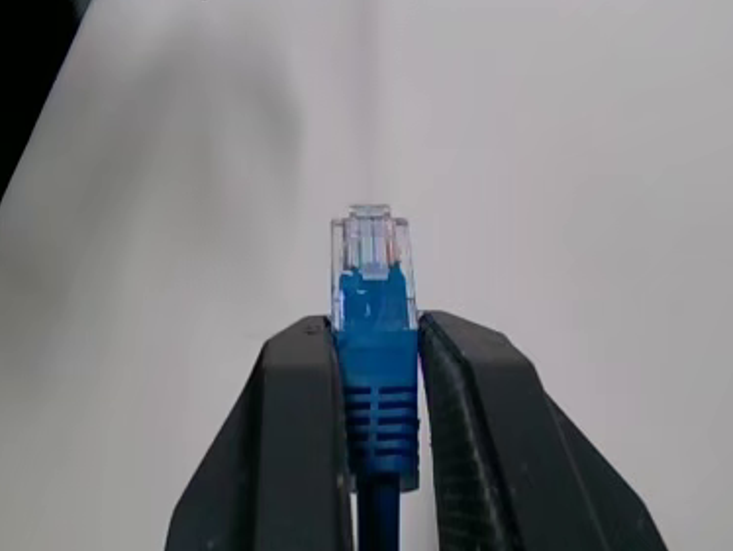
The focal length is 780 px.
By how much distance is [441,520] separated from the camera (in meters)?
0.083

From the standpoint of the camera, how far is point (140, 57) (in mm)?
263

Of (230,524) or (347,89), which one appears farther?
(347,89)

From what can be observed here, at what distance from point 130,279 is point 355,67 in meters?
0.096

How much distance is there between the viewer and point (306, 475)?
0.215 feet

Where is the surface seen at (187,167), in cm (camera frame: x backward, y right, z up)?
(-23.2, -5.4, 3.3)

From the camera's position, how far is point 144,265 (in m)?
0.213

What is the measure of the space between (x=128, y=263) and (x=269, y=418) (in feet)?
0.509

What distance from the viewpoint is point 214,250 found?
21.2 centimetres

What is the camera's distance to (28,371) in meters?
0.198

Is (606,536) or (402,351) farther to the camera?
(402,351)

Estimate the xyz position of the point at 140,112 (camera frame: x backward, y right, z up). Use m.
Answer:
(-0.249, -0.074, 0.054)

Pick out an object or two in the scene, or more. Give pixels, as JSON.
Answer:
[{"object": "thin blue cable", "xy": [379, 387]}]

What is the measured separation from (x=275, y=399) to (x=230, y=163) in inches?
6.53

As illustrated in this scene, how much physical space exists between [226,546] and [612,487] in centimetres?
3.3

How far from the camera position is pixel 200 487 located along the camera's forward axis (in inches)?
2.74

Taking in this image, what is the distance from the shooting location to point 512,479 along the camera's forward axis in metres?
0.066

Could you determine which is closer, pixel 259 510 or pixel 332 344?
pixel 259 510
